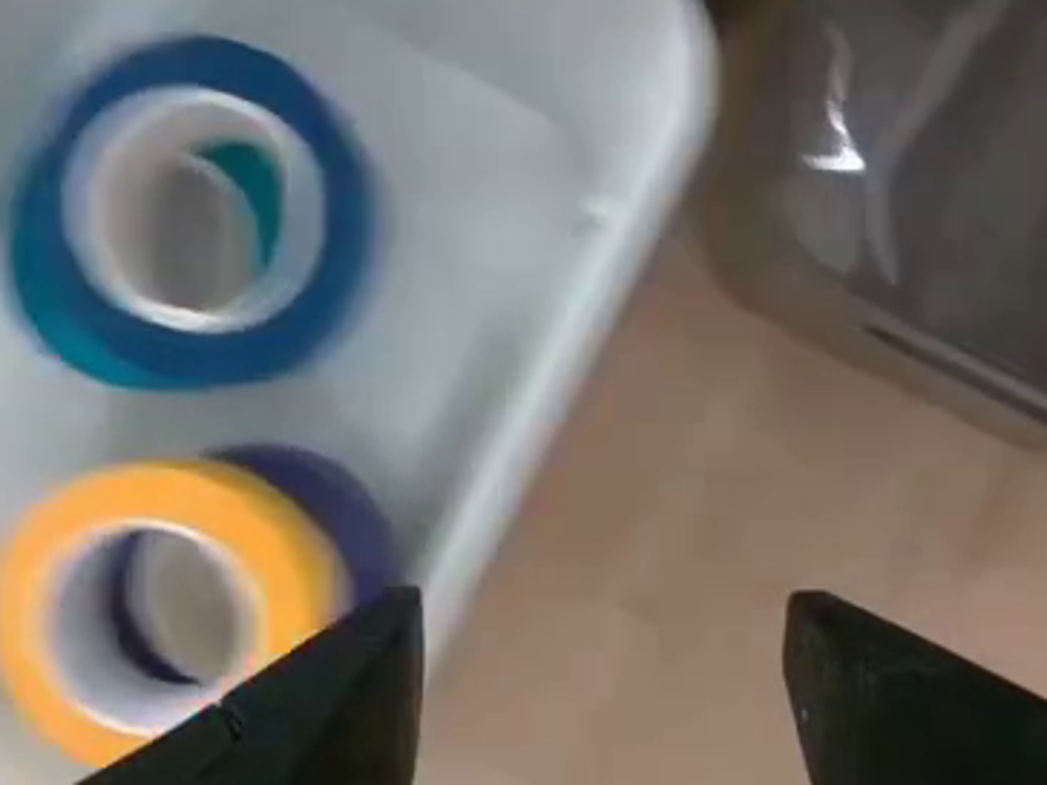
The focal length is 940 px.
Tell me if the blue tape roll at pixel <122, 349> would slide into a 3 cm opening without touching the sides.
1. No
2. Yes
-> 1
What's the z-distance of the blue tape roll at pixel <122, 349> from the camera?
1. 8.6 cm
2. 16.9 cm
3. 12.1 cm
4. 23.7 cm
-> 2
